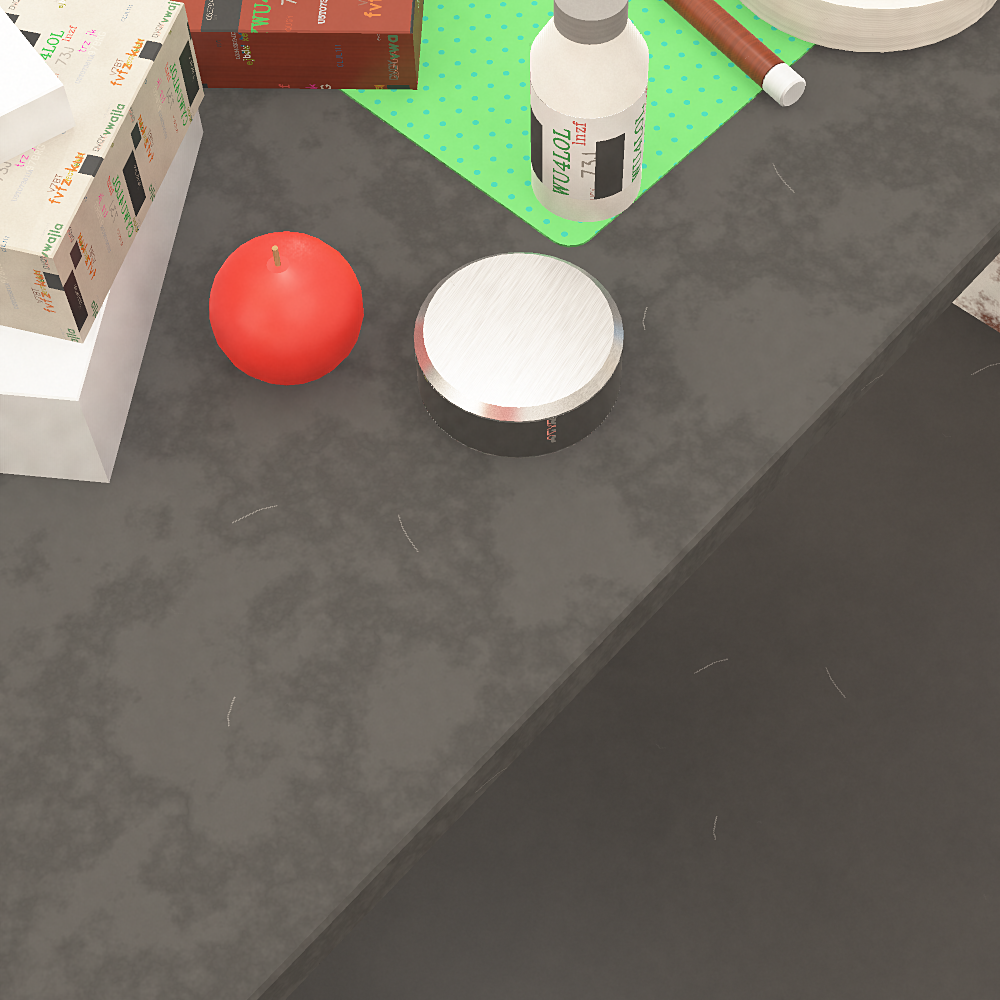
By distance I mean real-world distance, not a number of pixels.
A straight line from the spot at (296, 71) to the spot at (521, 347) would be 20.3 cm long.
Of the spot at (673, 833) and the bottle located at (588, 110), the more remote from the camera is the spot at (673, 833).
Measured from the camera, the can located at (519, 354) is 74.8 cm away.
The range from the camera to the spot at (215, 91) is 87.4 cm.
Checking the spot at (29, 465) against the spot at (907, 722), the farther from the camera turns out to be the spot at (907, 722).
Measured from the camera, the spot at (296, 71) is 86.1 cm away.
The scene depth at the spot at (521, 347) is 75.0 cm.
